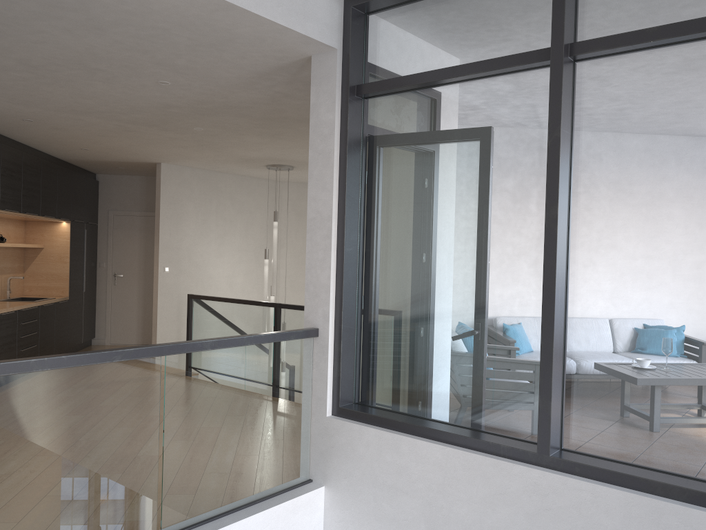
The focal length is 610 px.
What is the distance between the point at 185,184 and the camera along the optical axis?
27.9ft

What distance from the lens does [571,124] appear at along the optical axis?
281 centimetres

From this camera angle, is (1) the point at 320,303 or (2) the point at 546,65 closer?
(2) the point at 546,65

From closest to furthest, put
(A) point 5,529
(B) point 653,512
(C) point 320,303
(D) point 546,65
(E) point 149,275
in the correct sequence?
(A) point 5,529
(B) point 653,512
(D) point 546,65
(C) point 320,303
(E) point 149,275

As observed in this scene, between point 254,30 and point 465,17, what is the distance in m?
1.10

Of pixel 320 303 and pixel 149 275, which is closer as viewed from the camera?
pixel 320 303

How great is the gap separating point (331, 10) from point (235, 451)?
2448 millimetres

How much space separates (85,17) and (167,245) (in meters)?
5.41

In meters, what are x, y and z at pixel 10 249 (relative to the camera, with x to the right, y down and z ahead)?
(-4.46, -0.20, 7.96)

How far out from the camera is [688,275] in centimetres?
250

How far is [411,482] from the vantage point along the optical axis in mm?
3143

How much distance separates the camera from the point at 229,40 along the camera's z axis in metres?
3.39

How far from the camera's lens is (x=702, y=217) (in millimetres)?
2473

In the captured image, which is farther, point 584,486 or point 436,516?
point 436,516

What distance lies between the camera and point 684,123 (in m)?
2.52

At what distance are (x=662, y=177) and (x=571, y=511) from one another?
1473mm

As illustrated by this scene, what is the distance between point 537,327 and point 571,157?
80 centimetres

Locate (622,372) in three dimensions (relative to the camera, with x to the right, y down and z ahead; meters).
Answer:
(1.17, 0.47, 2.66)

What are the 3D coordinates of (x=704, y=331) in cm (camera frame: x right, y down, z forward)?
(142, 27, 246)

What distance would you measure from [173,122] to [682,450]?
4778 mm

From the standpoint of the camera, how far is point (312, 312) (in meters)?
3.59

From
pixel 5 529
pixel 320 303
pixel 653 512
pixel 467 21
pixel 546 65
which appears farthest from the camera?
pixel 320 303

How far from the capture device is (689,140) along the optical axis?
2502 mm
